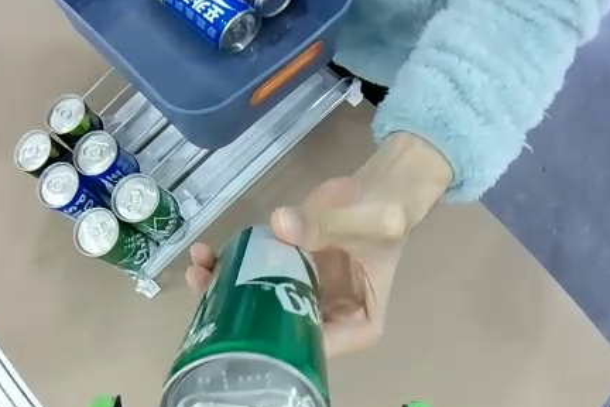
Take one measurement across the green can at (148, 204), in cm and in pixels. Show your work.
Actual size ≈ 4.8 cm
Opposite edges: (132, 225), (161, 189)
Apparent size = √((161 − 132)² + (225 − 189)²) = 46 px
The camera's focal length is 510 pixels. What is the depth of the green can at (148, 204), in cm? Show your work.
Distance = focal length × actual size / apparent size = 510 × 4.8 / 46 = 53.2 cm
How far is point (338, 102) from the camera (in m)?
0.63
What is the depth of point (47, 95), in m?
0.70
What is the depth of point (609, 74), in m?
1.45
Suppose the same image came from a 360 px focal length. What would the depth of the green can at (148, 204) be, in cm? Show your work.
Distance = focal length × actual size / apparent size = 360 × 4.8 / 46 = 37.6 cm
